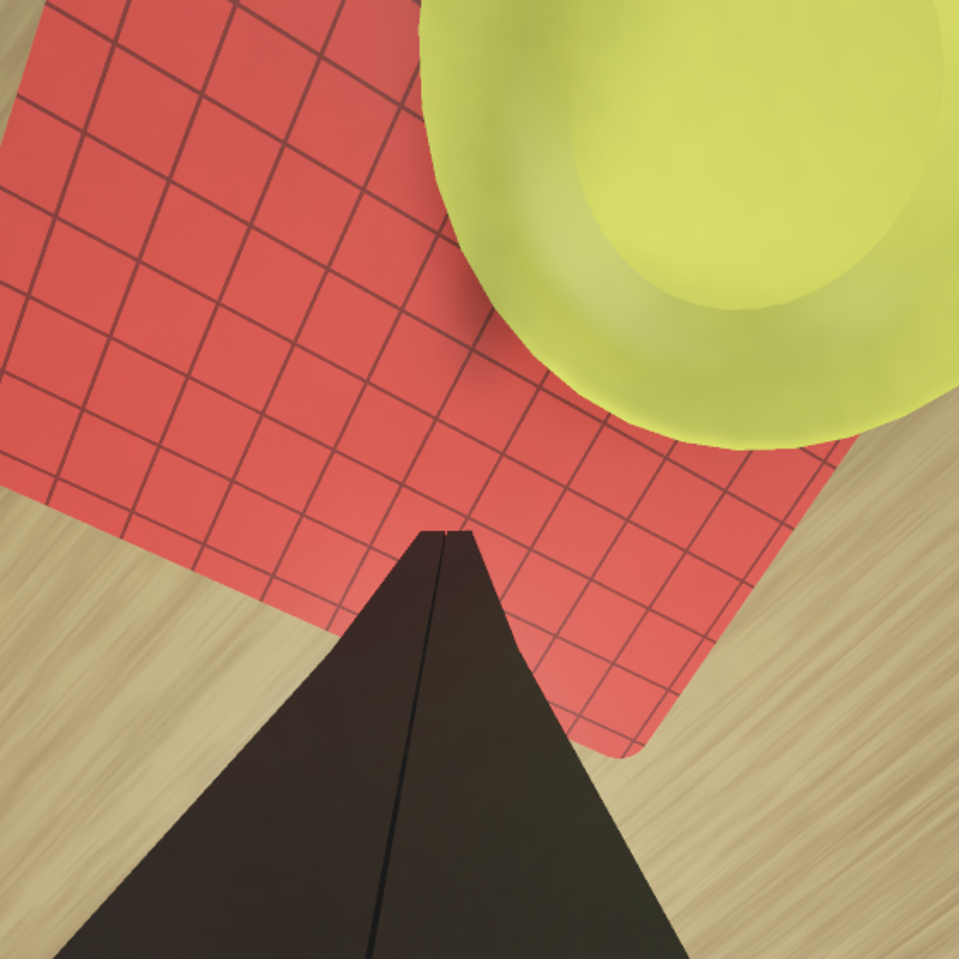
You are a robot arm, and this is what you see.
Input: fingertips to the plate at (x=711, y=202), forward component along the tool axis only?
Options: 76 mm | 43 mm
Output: 43 mm
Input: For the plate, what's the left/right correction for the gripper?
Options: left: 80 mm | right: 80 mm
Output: right: 80 mm
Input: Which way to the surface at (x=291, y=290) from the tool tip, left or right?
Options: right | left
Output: left
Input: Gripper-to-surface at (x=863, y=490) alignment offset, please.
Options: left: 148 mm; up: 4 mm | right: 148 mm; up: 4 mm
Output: right: 148 mm; up: 4 mm
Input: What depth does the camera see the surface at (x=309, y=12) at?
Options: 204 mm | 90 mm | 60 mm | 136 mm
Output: 136 mm
